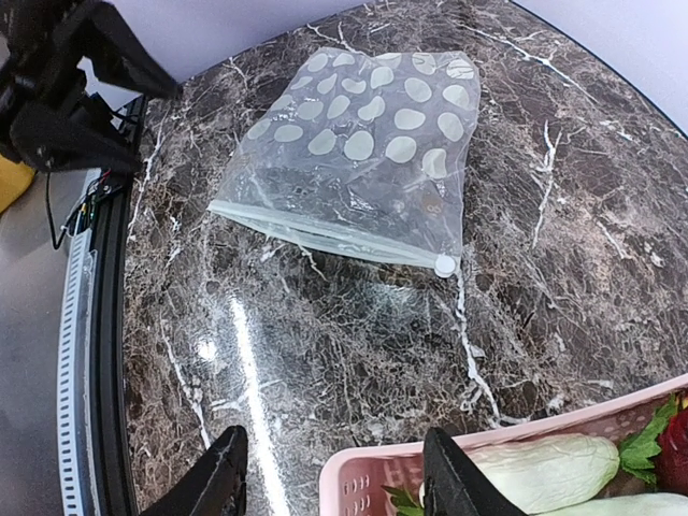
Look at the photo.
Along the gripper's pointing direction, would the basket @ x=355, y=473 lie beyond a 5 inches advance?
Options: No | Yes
No
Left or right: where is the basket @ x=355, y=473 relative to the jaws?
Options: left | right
right
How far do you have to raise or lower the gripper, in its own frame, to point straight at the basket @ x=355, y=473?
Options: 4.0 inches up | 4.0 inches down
4.0 inches down
